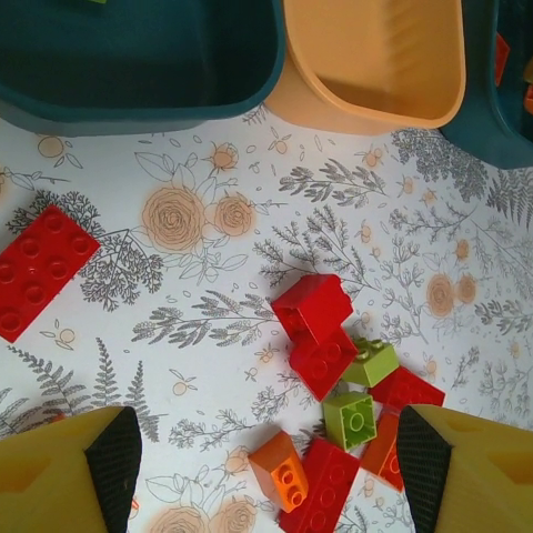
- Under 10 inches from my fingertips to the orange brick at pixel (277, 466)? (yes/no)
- Yes.
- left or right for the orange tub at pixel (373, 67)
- Right.
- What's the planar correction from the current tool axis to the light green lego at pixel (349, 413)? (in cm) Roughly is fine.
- Right 6 centimetres / down 16 centimetres.
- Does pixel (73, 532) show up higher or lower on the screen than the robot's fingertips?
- Pixel (73, 532) is lower in the frame.
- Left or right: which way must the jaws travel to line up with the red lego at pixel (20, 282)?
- Left.
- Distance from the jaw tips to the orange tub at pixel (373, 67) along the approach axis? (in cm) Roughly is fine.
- 33 centimetres.
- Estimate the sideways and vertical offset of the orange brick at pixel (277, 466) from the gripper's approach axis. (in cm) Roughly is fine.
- Right 1 centimetre / down 16 centimetres.
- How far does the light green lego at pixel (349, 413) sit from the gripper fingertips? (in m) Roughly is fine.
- 0.24 metres.
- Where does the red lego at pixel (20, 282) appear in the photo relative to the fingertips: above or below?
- The red lego at pixel (20, 282) appears above the fingertips in the photo.
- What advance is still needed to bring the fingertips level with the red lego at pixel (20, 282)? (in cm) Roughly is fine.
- 11 centimetres.
